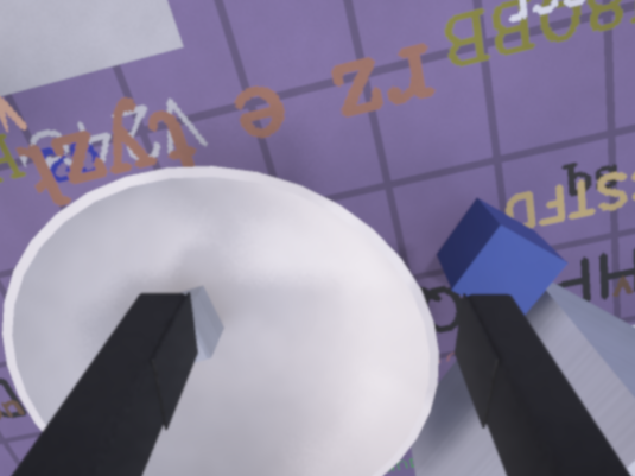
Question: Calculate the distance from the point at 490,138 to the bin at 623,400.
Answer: About 0.094 meters

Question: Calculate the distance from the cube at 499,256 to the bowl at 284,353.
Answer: About 0.102 meters

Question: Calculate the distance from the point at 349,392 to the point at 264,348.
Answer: About 0.042 meters

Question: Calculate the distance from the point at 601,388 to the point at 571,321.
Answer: About 0.027 meters

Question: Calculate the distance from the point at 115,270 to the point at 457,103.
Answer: About 0.143 meters

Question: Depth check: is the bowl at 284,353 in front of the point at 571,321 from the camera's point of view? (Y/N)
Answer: N

